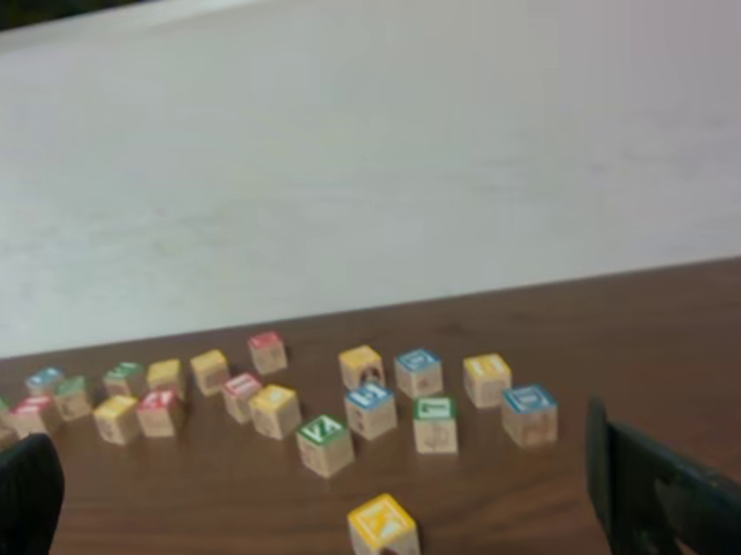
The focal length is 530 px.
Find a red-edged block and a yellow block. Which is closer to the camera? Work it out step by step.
Red-edged block: at (34, 415), depth ≈ 48.9 cm
Yellow block: at (379, 518), depth ≈ 30.8 cm
Comparison: 30.8 < 48.9
Closer to the camera: yellow block
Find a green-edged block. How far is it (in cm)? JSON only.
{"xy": [322, 429], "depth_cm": 39.4}
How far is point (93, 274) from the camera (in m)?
0.643
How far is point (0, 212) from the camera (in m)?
0.616
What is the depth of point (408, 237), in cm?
61.3
